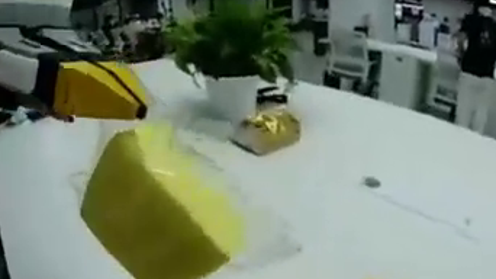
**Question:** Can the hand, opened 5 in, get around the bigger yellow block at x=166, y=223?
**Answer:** Yes

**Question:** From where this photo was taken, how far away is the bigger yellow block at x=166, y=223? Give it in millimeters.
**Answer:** Its depth is about 145 mm.

